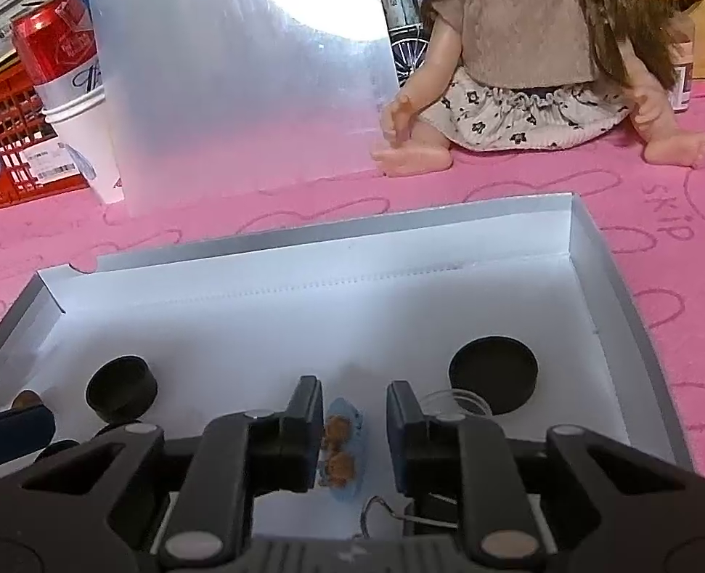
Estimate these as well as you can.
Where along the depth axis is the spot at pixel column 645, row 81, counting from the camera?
28.2 cm
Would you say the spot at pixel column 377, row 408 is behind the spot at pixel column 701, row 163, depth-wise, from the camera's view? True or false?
false
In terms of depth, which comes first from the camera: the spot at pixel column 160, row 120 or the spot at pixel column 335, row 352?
the spot at pixel column 335, row 352
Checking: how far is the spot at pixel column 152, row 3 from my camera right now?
35.9 cm
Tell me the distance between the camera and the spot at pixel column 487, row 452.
8.2 cm
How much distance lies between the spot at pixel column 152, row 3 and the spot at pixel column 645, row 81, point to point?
35.9 cm
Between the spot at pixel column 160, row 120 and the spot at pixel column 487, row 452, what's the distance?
38.0 cm
